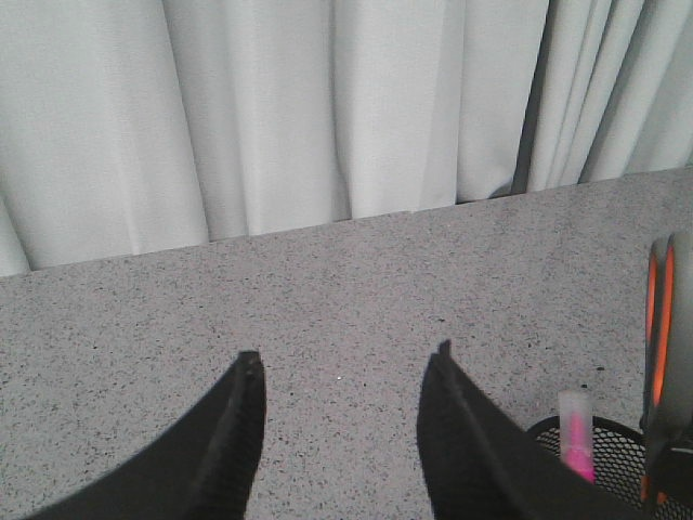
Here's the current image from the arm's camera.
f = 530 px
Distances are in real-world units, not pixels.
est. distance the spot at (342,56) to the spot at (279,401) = 31 cm
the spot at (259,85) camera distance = 45 cm
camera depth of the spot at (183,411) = 37 cm
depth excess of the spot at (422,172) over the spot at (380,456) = 21 cm
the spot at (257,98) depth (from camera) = 45 cm
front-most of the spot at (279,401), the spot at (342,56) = the spot at (279,401)
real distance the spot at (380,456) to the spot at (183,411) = 14 cm
